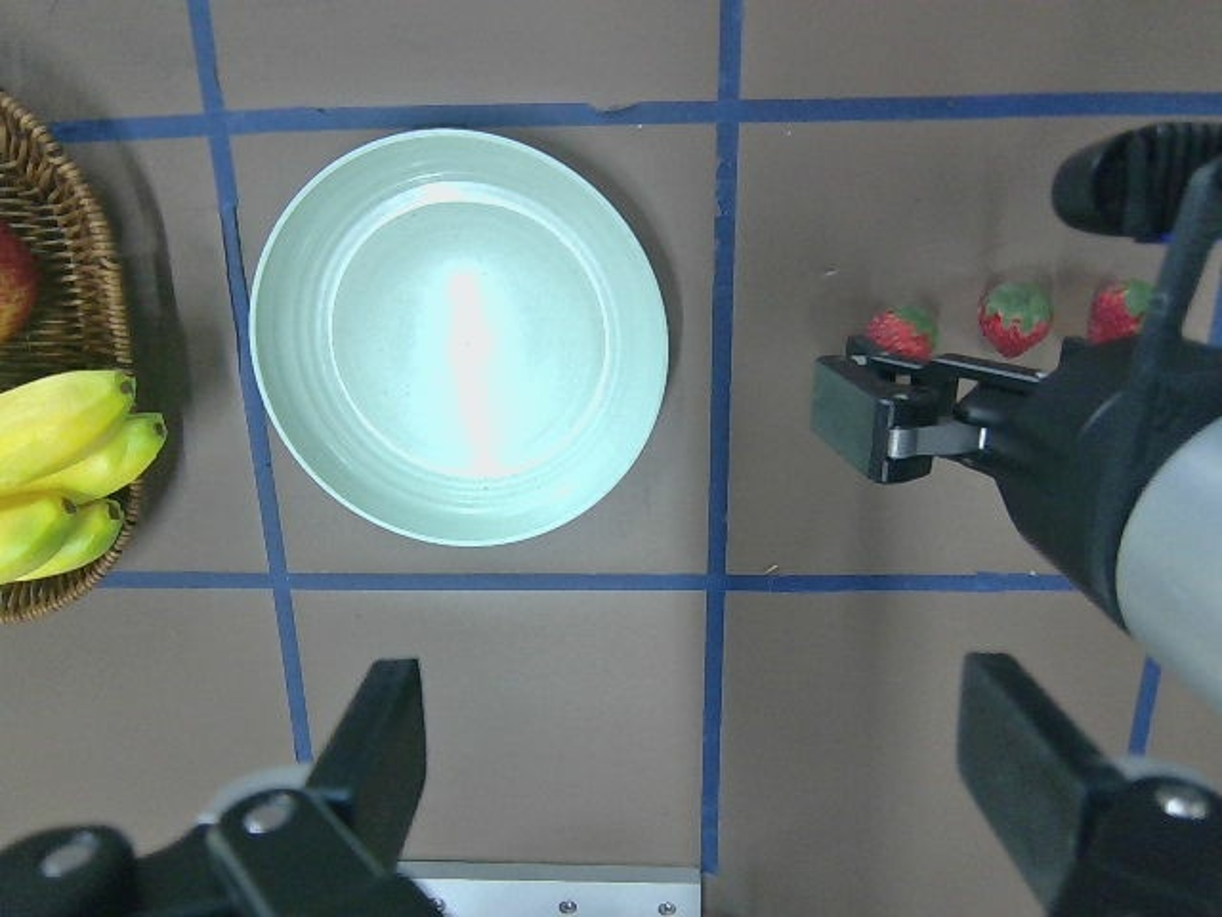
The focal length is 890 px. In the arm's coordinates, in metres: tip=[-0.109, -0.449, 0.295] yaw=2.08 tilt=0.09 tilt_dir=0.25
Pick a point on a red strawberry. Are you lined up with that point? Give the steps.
Red strawberry: at (1016, 310)
Going straight down, the gripper lands at: (676, 359)
Error right in the image ≈ 0.153 m
Error up in the image ≈ 0.024 m
Image right, in the arm's axes = (cos(yaw), sin(yaw)) = (cos(2.08), sin(2.08)) = (-0.487, 0.873)
Image up, in the arm's axes = (-sin(yaw), cos(yaw)) = (-0.873, -0.487)
Move = error right * image right + error up * image up = 0.153 * (-0.487, 0.873) + 0.024 * (-0.873, -0.487) = (-0.095, 0.122) m
Target = tip + move = (-0.109, -0.449) + (-0.095, 0.122) = (-0.204, -0.327) m
Distance to move = sqrt((-0.095)^2 + 0.122^2) = 0.155 m
Lined up (within 0.02 m)? 0.155 >= 0.02, so no
